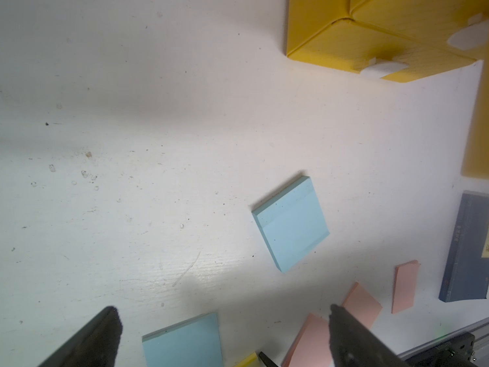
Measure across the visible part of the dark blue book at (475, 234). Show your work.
True span ≈ 18.6 cm
Opposite edges: (462, 299), (483, 195)
Span in pixels = √((483 − 462)² + (299 − 195)²) = 106 px
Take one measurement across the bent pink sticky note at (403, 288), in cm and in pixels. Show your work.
True span ≈ 8.0 cm
Opposite edges: (400, 311), (408, 262)
Span in pixels = √((408 − 400)² + (311 − 262)²) = 50 px
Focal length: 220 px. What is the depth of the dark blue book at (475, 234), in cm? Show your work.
Depth = focal length × true span / span in pixels = 220 × 18.6 / 106 = 38.6 cm
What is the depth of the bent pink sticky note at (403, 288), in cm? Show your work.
Depth = focal length × true span / span in pixels = 220 × 8.0 / 50 = 35.2 cm
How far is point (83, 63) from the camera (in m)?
0.171
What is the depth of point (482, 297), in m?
0.439
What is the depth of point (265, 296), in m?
0.265
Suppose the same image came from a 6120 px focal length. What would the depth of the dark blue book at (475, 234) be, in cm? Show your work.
Depth = focal length × true span / span in pixels = 6120 × 18.6 / 106 = 1073.9 cm
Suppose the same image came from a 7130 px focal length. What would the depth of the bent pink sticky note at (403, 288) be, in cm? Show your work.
Depth = focal length × true span / span in pixels = 7130 × 8.0 / 50 = 1140.8 cm
